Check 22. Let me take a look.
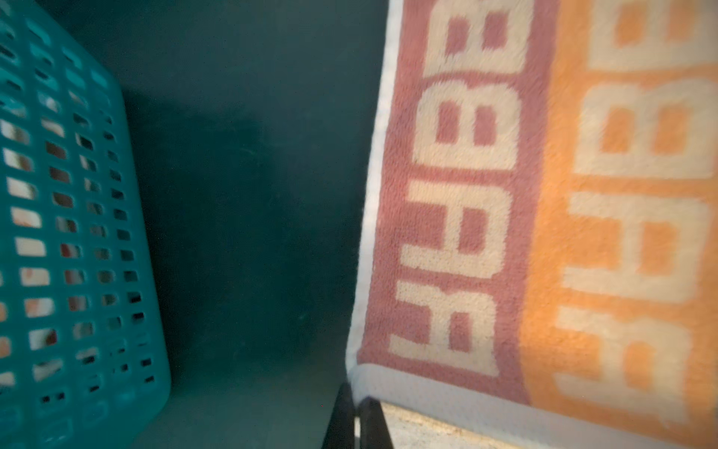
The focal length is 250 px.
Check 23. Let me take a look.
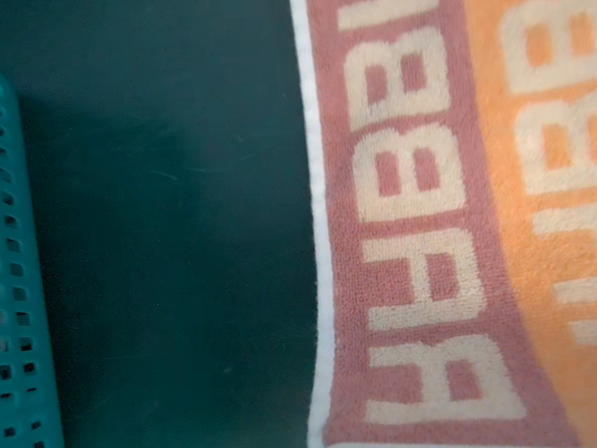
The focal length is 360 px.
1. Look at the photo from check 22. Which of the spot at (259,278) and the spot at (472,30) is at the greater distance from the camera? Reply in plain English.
The spot at (259,278).
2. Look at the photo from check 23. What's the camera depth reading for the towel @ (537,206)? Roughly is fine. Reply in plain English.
Maybe 5 inches.
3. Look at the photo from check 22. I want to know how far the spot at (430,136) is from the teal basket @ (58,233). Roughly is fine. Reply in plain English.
Around 6 inches, point to point.
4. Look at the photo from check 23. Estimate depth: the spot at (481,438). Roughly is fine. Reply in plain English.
Depth: 4 inches.
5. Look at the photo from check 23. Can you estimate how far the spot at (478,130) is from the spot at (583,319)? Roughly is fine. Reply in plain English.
It's about 3 inches.
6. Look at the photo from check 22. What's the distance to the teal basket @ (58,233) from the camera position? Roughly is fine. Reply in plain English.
Approximately 4 inches.
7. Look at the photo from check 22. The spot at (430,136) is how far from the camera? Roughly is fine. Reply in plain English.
Depth: 4 inches.
